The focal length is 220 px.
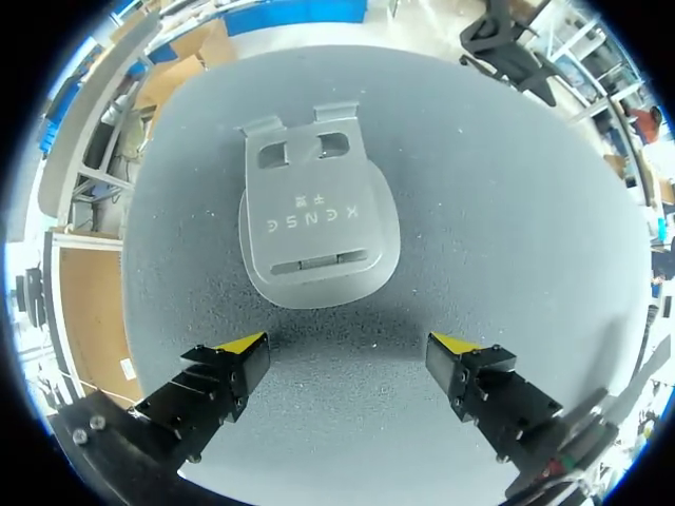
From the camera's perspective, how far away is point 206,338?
0.365 feet

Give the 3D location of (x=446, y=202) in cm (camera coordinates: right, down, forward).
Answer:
(5.8, -3.4, 11.8)

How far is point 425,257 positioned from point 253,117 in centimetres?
14.0

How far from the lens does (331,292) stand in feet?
0.37

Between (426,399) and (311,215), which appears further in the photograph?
(426,399)

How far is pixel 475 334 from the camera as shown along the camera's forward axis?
0.383ft

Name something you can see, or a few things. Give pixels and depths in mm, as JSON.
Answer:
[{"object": "flat grey metal phone stand", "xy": [316, 227], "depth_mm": 94}]

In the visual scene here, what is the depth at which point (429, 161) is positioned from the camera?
11.8cm

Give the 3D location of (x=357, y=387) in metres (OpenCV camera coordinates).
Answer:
(0.006, 0.073, 0.114)

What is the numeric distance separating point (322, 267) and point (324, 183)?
37 mm

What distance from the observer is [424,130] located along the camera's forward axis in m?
0.12

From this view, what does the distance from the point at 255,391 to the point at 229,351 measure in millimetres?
55

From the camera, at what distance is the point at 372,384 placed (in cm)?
11.4

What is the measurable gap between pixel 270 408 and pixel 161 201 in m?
0.16

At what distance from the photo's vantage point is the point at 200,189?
11.2cm

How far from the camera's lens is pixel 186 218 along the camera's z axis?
4.39 inches
